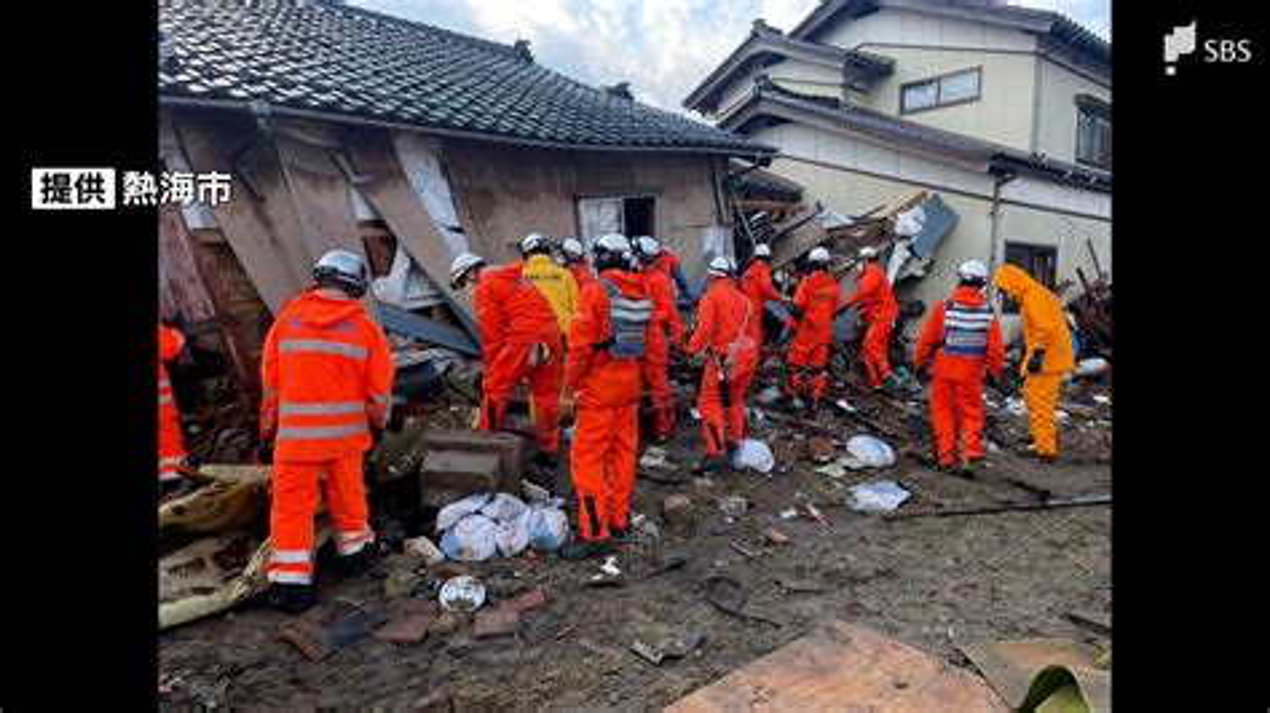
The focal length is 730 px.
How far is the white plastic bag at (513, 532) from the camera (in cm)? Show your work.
Opposite edges: (521, 511), (521, 554)
Real size: about 26.8 cm
Apparent size = 554 - 511 = 43 px
Depth = focal length * real size / apparent size = 730 * 26.8 / 43 = 455.0 cm
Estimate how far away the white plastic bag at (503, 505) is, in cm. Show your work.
Opposite edges: (480, 508), (526, 508)
Real size: about 30.0 cm
Apparent size = 526 - 480 = 46 px
Depth = focal length * real size / apparent size = 730 * 30.0 / 46 = 476.1 cm
